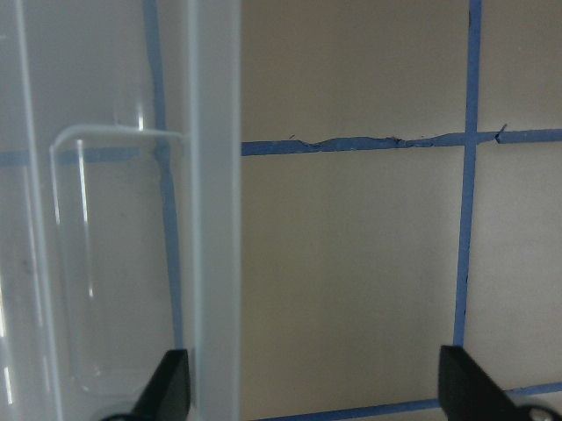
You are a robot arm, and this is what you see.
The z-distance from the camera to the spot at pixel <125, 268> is 32 cm.
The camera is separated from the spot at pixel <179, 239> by 32 cm.
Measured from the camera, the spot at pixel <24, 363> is 32 cm away.
